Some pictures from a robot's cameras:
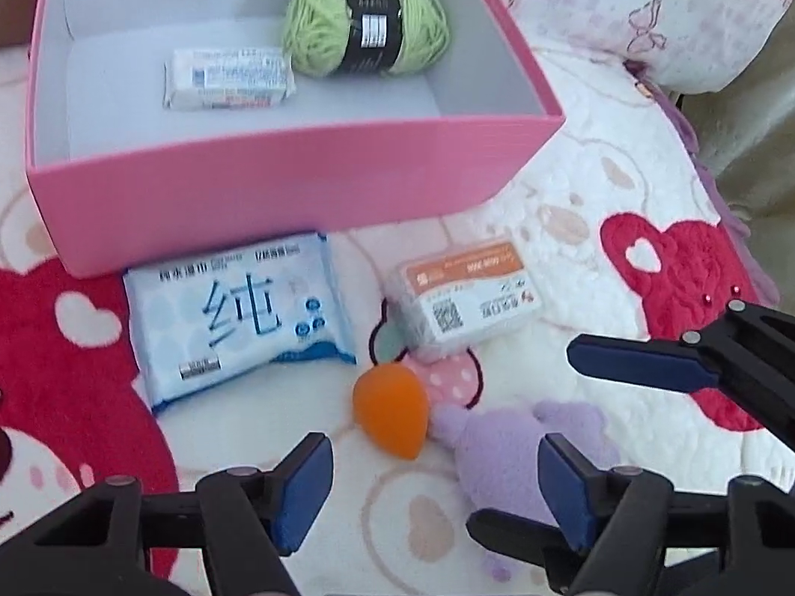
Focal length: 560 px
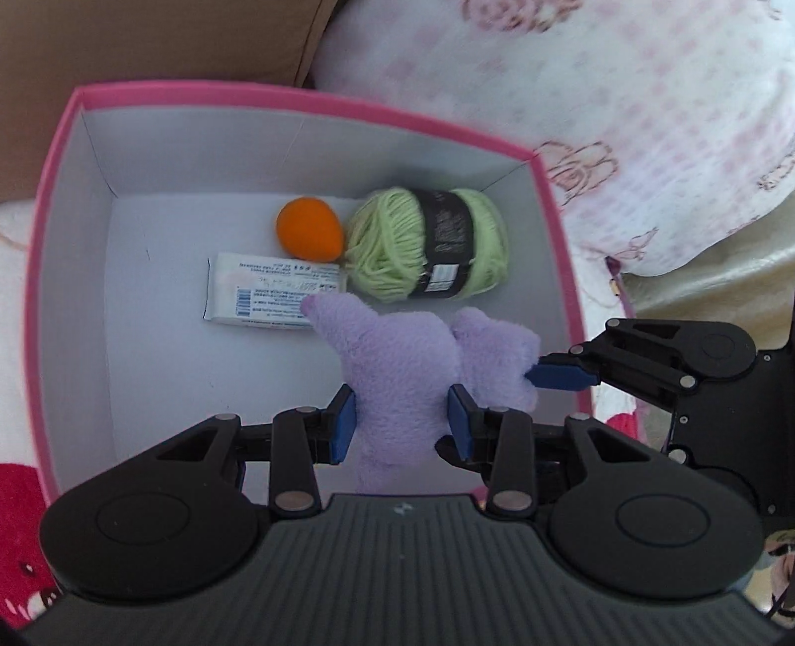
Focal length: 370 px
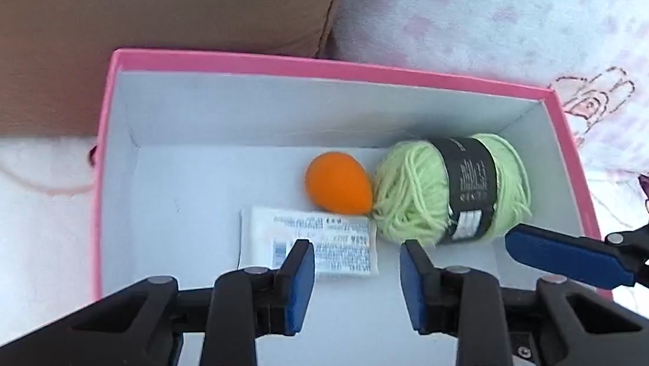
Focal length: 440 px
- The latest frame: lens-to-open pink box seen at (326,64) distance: 0.24 m
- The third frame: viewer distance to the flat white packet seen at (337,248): 0.29 m
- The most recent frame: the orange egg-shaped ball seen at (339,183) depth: 0.29 m
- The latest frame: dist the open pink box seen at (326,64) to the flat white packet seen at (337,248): 0.12 m
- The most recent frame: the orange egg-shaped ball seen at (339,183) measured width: 0.05 m
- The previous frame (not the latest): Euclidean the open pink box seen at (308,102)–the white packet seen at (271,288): 0.11 m
